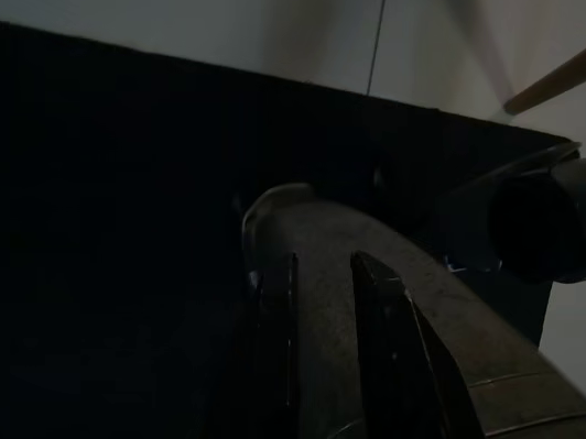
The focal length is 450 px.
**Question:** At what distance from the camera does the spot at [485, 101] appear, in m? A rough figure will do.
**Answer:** 0.61 m

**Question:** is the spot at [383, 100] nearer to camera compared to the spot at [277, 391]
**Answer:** No

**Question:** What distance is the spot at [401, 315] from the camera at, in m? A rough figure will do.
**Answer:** 0.08 m

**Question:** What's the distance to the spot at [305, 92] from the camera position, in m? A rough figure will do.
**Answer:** 0.55 m

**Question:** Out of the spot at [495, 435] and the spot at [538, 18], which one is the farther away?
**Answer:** The spot at [538, 18]

